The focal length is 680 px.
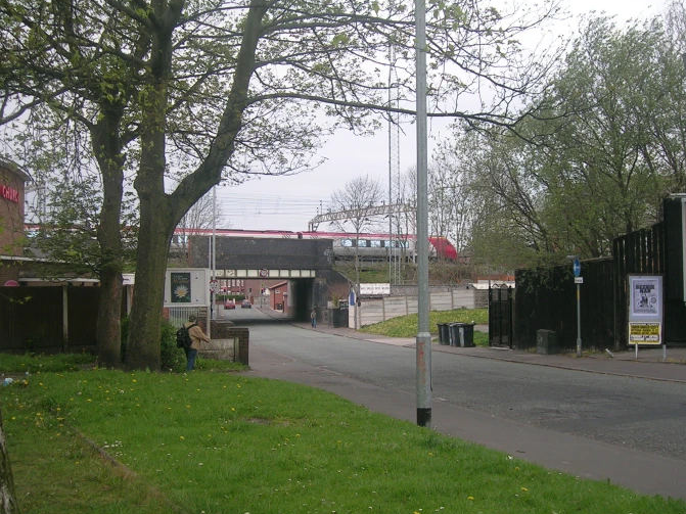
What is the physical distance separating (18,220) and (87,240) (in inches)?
221

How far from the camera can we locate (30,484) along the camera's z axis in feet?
18.8

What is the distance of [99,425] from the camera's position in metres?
8.22

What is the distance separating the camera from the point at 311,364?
2245 cm

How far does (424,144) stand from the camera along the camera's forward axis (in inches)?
378

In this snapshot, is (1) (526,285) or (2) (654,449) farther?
(1) (526,285)

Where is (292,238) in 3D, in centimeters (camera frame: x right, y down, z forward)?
(-404, -148, 5490)

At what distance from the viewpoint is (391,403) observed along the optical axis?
12405mm

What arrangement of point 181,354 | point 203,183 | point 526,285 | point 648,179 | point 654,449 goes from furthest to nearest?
point 526,285, point 648,179, point 181,354, point 203,183, point 654,449

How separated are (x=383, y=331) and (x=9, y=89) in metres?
32.6

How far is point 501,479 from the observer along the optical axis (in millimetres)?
6063

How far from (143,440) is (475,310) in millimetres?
41666

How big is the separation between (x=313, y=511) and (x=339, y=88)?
10859 mm

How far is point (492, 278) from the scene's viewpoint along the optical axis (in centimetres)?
5333

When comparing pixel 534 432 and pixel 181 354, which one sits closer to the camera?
pixel 534 432

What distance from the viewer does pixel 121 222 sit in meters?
17.8

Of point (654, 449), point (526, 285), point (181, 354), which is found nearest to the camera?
point (654, 449)

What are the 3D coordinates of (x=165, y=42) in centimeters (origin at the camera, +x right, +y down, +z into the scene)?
(-327, -395, 1254)

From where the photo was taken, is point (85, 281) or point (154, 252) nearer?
point (154, 252)

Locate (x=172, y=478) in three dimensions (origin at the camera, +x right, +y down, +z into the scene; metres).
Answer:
(-1.46, 1.89, 5.80)

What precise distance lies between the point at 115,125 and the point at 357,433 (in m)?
9.76

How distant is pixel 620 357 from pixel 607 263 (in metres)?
2.87

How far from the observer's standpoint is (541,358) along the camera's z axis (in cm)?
2270
